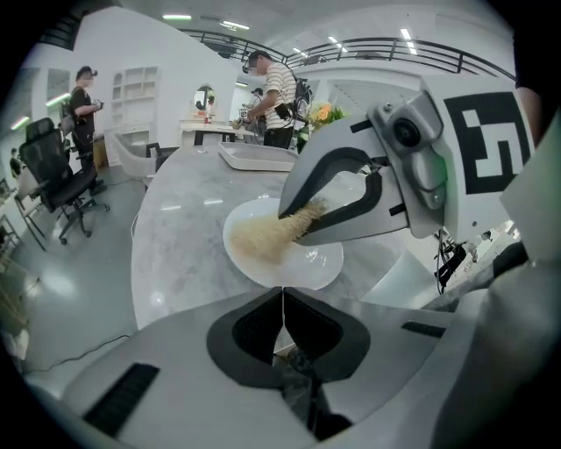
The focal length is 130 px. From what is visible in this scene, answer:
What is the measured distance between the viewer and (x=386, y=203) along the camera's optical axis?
76 millimetres

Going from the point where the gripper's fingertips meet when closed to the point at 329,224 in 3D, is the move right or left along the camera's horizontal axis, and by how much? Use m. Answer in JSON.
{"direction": "right", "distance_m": 0.030}

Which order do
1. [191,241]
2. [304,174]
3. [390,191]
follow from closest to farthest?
[390,191]
[304,174]
[191,241]

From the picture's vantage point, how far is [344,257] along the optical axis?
0.566 feet

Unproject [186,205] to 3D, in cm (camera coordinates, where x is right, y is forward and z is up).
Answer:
(-13.7, 16.5, 2.5)

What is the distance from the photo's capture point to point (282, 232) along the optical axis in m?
0.115

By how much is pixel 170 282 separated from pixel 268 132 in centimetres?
120.3

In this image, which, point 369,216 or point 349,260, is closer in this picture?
point 369,216

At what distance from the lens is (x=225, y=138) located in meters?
1.118

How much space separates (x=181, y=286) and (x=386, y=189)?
175 mm

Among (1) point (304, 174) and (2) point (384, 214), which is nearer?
(2) point (384, 214)

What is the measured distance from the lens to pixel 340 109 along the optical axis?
1.434 ft

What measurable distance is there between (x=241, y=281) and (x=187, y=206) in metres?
0.134

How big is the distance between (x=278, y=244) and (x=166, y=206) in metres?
0.169

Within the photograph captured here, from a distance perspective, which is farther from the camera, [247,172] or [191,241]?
[247,172]

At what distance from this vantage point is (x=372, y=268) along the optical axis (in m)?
0.168

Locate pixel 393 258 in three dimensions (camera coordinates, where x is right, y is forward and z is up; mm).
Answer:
(205, 199, -65)

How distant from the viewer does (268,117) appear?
928 mm

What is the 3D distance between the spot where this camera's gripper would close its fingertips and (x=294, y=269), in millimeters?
30

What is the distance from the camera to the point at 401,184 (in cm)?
6.7

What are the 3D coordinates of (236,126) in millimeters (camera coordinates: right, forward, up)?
(-437, 1063, 919)

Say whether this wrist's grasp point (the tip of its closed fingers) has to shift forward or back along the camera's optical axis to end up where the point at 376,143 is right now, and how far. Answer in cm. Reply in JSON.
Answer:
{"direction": "back", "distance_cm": 3.9}

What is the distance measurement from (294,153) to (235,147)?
9.65 inches

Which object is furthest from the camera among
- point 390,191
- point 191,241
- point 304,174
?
point 191,241

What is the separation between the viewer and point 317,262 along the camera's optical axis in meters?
0.148

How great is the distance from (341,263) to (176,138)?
343.4 centimetres

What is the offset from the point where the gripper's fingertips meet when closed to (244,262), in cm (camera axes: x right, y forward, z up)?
(-4.3, 0.9, 1.6)
